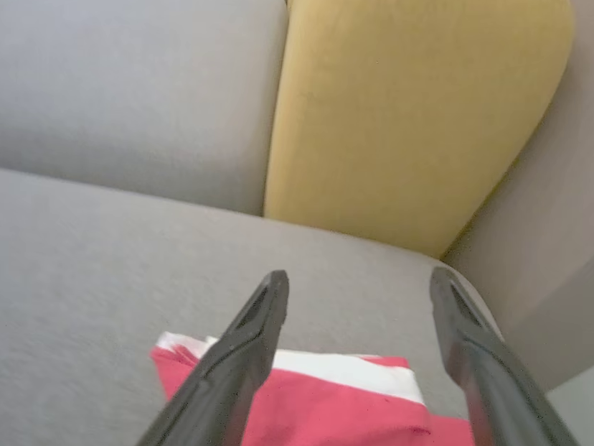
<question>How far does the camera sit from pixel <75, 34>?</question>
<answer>68.7 cm.</answer>
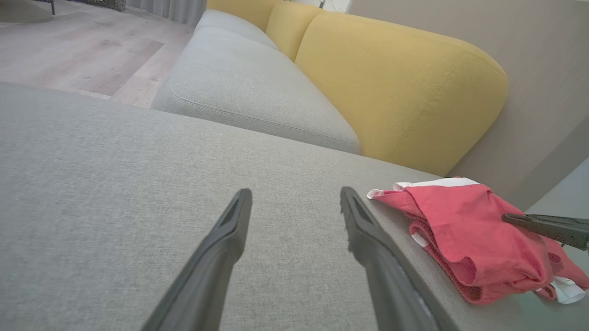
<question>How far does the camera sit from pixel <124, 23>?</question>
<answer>194.8 cm.</answer>
